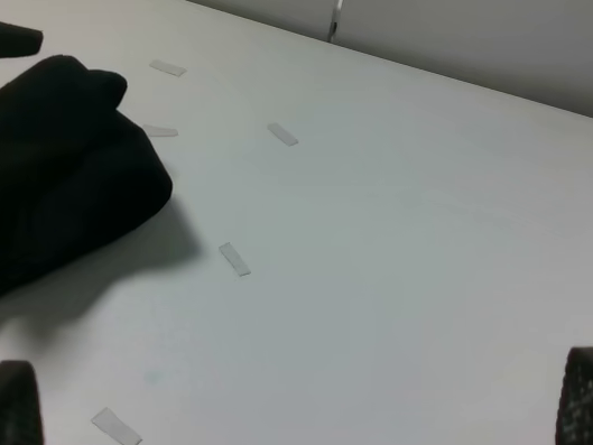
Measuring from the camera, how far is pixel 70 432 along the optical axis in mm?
365

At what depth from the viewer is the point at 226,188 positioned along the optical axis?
529 millimetres

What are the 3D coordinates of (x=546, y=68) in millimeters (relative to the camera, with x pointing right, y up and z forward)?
(246, 151, 686)

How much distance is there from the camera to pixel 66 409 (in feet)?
1.22

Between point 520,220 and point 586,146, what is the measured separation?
0.14m

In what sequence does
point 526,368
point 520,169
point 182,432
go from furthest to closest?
point 520,169 → point 526,368 → point 182,432

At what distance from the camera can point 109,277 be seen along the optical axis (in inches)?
17.50

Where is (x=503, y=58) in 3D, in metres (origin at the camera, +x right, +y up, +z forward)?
(0.205, 0.162, 0.688)

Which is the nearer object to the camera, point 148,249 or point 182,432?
point 182,432

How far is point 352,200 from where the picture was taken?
54.8 centimetres

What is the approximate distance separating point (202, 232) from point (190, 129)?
0.12 meters

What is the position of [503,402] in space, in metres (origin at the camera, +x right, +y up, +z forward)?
(0.132, -0.115, 0.440)

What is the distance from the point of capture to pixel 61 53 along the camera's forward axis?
625 mm

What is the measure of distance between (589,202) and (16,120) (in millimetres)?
463

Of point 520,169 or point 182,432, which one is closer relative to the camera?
point 182,432

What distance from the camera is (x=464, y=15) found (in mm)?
664

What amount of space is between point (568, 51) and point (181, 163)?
1.286ft

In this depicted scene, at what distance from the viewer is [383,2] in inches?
26.52

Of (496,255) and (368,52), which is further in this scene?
(368,52)

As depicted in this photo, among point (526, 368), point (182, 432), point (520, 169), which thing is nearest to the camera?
point (182, 432)

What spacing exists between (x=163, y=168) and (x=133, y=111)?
13.8cm

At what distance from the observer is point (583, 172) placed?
627mm

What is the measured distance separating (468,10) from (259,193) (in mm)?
292
